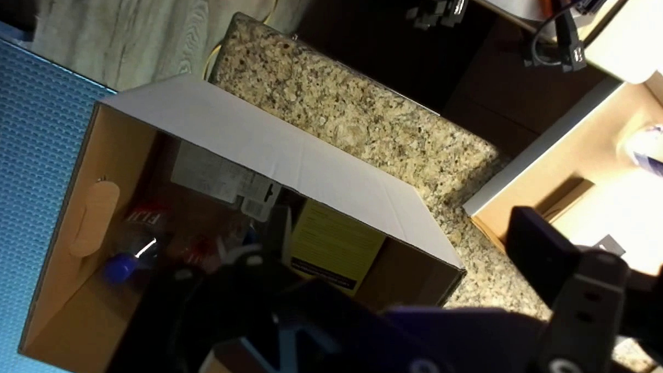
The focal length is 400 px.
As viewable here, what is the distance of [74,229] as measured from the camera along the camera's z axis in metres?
0.393

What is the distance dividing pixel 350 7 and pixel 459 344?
1.361 meters

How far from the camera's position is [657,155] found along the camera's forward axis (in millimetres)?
592

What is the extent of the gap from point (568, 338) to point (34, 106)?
5.703 ft

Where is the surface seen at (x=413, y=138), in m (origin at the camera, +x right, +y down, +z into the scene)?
(0.127, -0.074, 0.622)

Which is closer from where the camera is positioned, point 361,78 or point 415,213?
point 415,213

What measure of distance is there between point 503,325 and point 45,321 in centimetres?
52.8

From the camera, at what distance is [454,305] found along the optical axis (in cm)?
73.2

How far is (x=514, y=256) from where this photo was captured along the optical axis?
157 millimetres

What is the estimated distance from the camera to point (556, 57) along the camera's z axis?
511 millimetres

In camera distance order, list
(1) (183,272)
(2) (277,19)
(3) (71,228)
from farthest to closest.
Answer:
(2) (277,19) > (3) (71,228) > (1) (183,272)

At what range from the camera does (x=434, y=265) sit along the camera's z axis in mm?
465

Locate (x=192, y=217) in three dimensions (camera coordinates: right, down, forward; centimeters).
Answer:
(-21.9, 4.9, 63.0)

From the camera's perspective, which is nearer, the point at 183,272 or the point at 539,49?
the point at 183,272

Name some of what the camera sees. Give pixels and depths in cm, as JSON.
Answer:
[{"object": "bottle", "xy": [140, 248], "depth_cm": 52.7}]

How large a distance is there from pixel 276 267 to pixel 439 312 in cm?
4.5

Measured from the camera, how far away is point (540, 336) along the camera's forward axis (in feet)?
0.281

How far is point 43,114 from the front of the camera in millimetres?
1409
